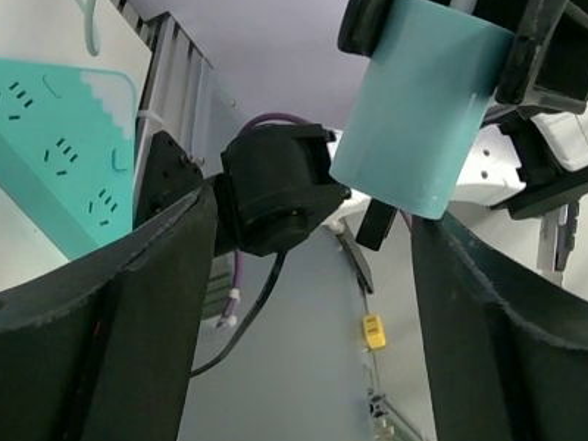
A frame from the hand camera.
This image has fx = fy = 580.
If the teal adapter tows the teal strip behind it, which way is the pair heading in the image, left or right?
right
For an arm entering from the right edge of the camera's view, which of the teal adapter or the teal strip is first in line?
the teal adapter
